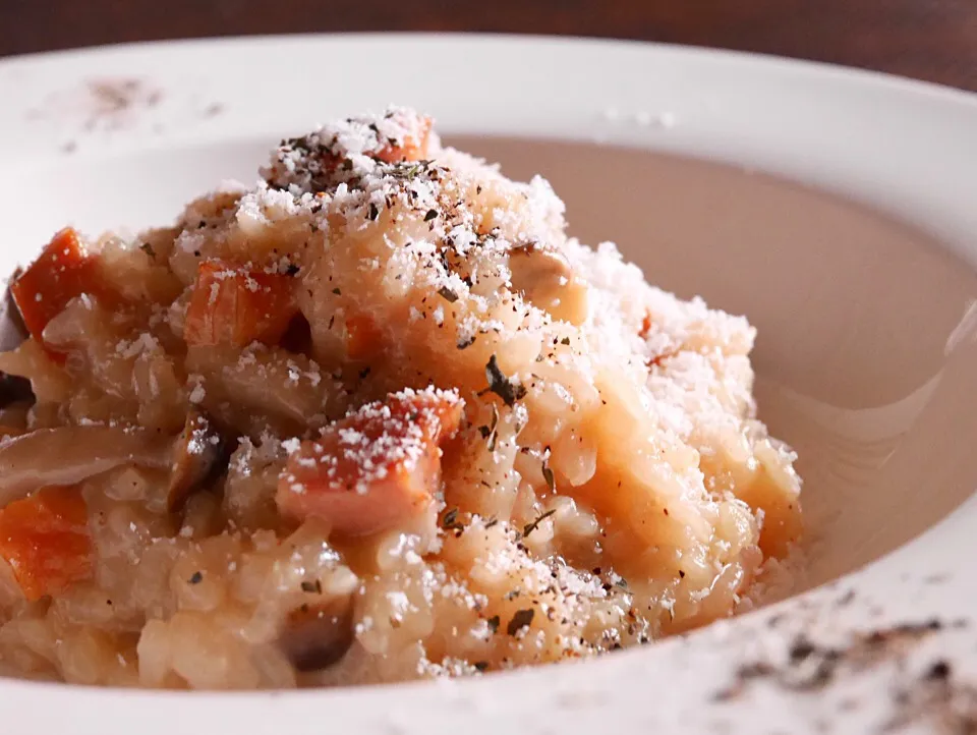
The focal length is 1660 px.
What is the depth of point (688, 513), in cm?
20.6
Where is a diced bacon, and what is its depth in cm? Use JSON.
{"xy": [372, 464], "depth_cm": 18.4}
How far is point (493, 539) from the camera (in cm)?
19.1
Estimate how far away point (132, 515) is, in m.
0.198
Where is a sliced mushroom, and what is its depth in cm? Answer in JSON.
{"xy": [196, 458], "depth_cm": 19.7}
